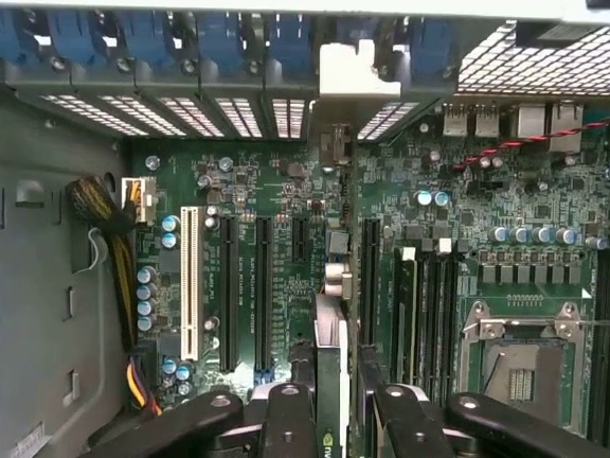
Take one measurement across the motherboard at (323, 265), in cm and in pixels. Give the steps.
Actual size ≈ 27.3 cm
Endpoints: (138, 261), (596, 273)
Apparent size = √((596 − 138)² + (273 − 261)²) = 458 px
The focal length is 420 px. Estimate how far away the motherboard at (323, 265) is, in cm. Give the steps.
Distance = focal length × actual size / apparent size = 420 × 27.3 / 458 = 25.0 cm
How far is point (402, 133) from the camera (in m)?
0.241
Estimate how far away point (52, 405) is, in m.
0.172
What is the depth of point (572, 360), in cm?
25.2
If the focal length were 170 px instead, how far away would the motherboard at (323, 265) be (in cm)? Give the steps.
Distance = focal length × actual size / apparent size = 170 × 27.3 / 458 = 10.1 cm
